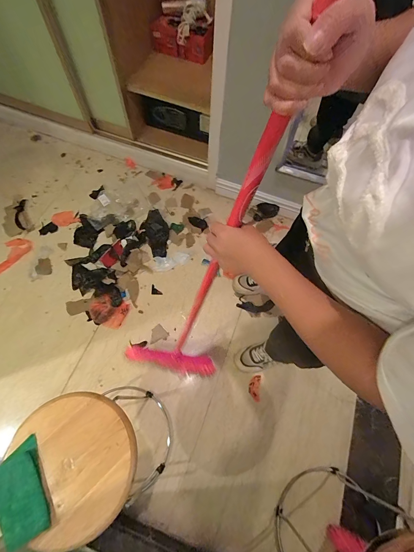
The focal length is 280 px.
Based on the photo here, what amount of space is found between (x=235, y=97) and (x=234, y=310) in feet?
2.820

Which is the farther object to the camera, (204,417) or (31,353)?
(31,353)

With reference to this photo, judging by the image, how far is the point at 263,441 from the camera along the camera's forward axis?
0.989 metres

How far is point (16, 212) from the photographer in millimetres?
1388

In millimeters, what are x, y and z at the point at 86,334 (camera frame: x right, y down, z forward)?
(-495, 242, 1149)

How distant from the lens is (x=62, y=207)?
1417 mm

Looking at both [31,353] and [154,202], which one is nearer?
[31,353]

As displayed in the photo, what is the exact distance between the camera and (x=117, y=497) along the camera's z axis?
581mm

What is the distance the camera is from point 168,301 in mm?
1205

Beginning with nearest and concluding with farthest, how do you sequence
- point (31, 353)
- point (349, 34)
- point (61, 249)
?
point (349, 34) < point (31, 353) < point (61, 249)

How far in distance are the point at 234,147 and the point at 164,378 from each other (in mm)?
1082

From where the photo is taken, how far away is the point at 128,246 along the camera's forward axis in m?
1.299

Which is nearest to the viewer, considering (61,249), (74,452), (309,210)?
(309,210)

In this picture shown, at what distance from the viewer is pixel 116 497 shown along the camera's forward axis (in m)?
0.581

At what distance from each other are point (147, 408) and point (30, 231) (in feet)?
3.316

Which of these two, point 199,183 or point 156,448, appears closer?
point 156,448

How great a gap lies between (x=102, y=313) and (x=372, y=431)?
3.801 feet

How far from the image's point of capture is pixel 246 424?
1.016m

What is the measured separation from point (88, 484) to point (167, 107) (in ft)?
4.926

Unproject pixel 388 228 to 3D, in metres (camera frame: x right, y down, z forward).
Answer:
(0.140, -0.037, 0.211)

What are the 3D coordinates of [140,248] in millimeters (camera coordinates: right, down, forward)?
(-314, -129, 1300)

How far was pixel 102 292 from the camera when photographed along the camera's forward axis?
1.203m

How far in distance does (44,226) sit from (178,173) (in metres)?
0.727
